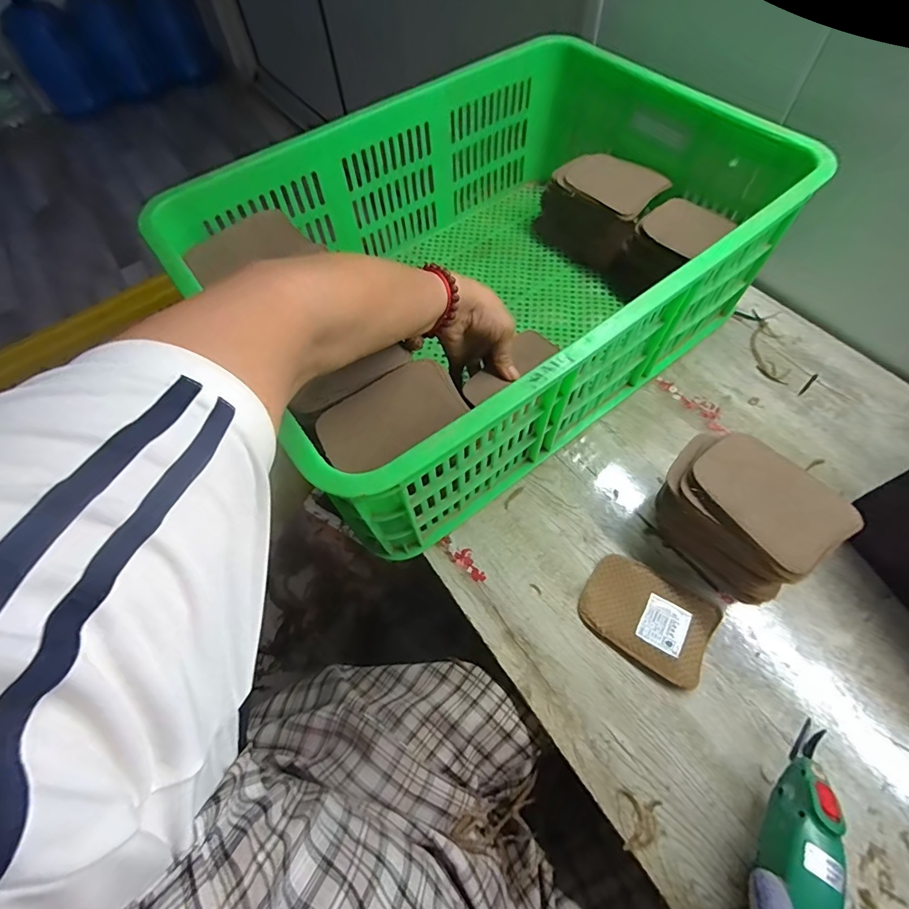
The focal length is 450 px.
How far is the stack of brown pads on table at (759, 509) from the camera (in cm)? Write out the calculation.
Edges: (675, 459), (814, 570)
Real span ≈ 17.1 cm
Apparent span = sqrt((814 - 675)^2 + (570 - 459)^2) = 178 px
Depth = focal length * real span / apparent span = 450 * 17.1 / 178 = 43.2 cm
